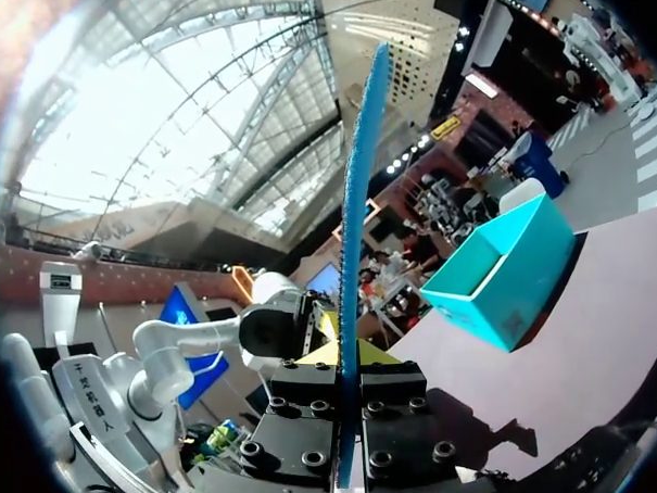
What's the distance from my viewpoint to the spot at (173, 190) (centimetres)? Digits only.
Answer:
394.7
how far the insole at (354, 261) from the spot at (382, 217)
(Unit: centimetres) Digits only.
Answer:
694.8
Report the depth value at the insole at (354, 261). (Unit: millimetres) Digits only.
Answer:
76
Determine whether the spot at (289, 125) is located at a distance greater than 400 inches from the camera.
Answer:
No.
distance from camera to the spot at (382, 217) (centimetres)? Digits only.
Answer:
677.3
